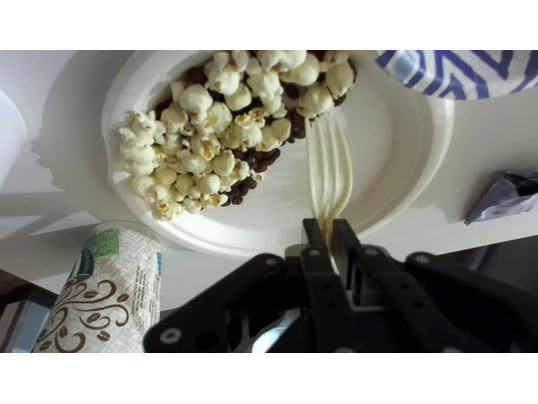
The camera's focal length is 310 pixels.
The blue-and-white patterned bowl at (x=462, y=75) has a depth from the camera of 148 millimetres.
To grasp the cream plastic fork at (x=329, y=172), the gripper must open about 24 millimetres.
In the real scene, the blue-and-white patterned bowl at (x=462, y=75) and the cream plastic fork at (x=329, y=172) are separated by 77 millimetres, point to point.
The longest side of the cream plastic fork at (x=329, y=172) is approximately 59 millimetres.
